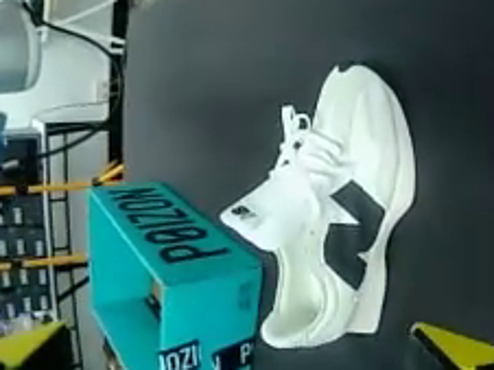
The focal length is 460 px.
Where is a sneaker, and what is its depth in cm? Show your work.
Pixel: (333, 202)
Edge pixels: (278, 347), (356, 67)
Size in the image = √((356 - 278)² + (347 - 67)²) = 291 px
Actual size ≈ 28.4 cm
Distance = focal length · actual size / size in the image = 460 · 28.4 / 291 = 44.9 cm
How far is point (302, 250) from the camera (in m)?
0.434
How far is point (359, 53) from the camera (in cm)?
47.4
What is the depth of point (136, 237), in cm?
69.6
